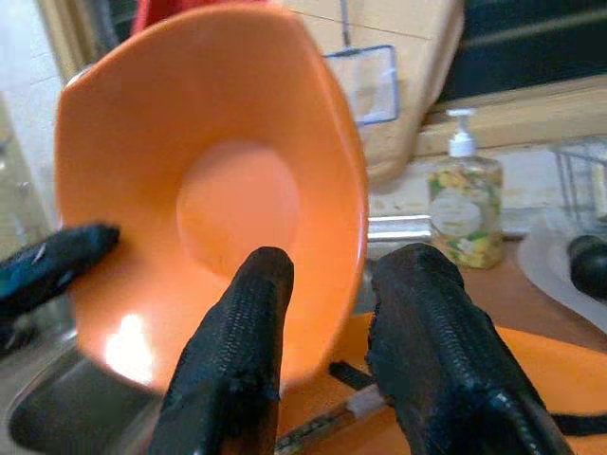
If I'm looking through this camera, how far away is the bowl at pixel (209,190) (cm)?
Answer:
25.8 cm
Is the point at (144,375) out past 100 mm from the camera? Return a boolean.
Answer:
true
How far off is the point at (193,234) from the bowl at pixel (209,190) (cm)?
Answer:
3.4 cm
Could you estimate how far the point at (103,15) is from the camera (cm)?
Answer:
77.7 cm
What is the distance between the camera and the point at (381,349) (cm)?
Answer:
8.5 cm
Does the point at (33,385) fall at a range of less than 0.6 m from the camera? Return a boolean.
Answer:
true
